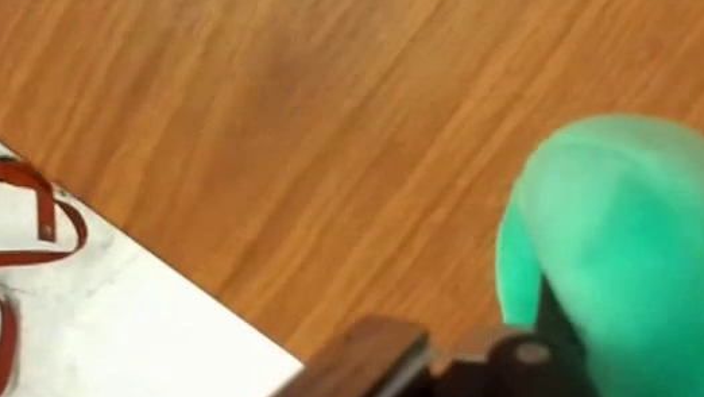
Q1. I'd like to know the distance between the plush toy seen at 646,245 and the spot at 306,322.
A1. Roughly 7.0 in

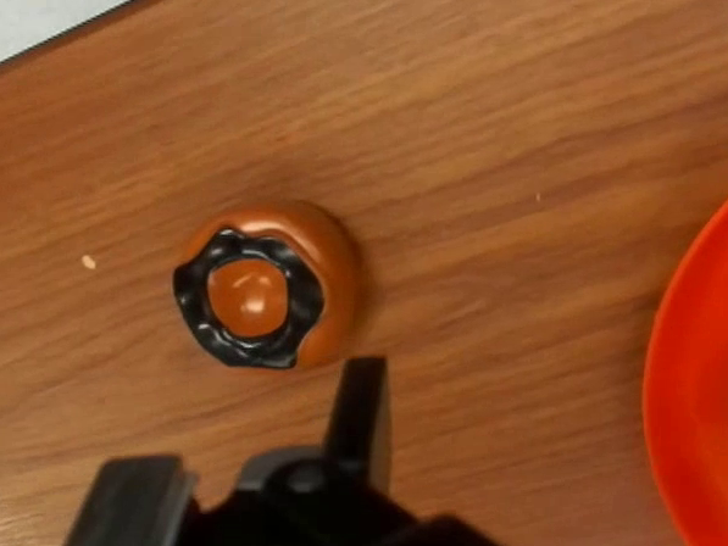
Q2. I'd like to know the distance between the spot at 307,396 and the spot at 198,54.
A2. Roughly 5.0 in

